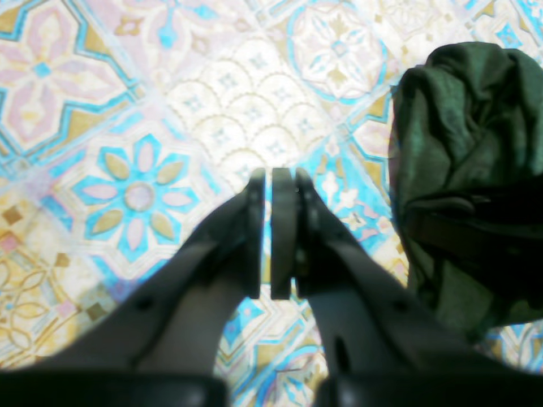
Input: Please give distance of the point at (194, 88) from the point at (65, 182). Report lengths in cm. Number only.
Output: 9.5
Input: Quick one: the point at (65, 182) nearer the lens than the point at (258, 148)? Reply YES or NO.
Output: YES.
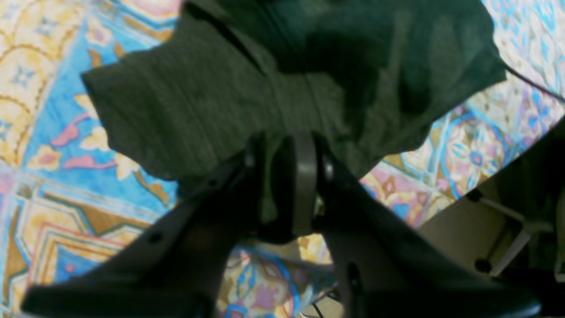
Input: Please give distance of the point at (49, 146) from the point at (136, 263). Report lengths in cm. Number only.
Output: 11.7
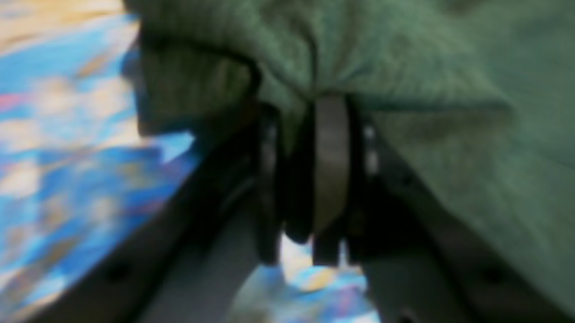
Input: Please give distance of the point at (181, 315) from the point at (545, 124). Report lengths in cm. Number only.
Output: 17.3
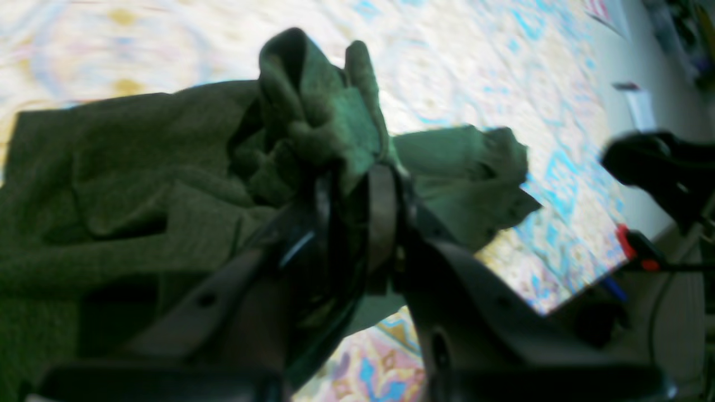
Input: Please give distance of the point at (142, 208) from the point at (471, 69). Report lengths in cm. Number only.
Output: 35.7
